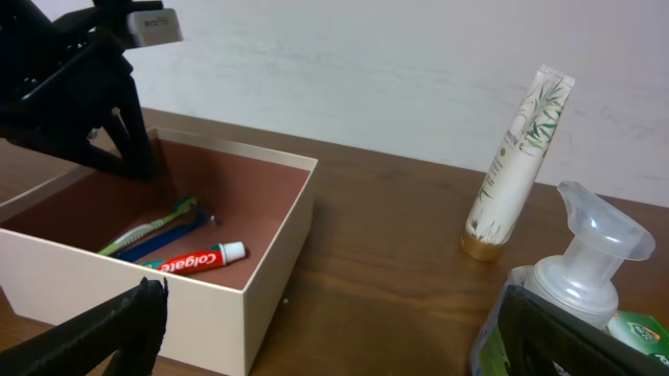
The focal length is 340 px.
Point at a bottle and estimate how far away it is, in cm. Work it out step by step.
Location: (526, 142)
Endpoints: (474, 257), (557, 72)
Span in the image = √((557 − 474)² + (257 − 72)²) = 203 px
Actual span ≈ 20.2 cm
Depth = focal length × actual span ÷ span in the image = 340 × 20.2 ÷ 203 = 33.8 cm
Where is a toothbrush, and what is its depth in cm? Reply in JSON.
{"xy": [136, 234], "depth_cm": 33.6}
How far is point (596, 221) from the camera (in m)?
0.170
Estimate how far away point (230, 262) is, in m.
0.332
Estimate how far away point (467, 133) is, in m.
0.559
